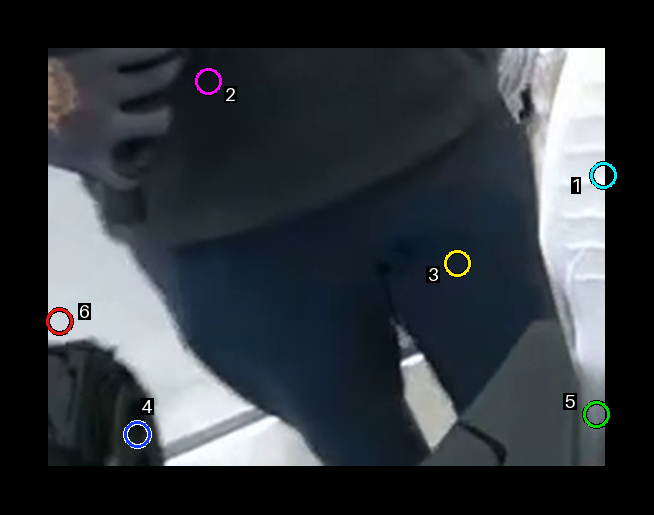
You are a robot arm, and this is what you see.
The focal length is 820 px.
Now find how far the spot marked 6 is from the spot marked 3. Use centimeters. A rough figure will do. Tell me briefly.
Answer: Straight line: 219 centimetres.
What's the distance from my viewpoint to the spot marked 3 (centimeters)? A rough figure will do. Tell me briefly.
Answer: Roughly 78 centimetres.
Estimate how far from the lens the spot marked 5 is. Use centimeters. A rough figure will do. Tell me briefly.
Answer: Approximately 8 centimetres.
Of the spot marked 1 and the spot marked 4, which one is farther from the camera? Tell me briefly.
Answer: The spot marked 4, by depth.
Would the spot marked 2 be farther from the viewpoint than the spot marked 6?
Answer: no
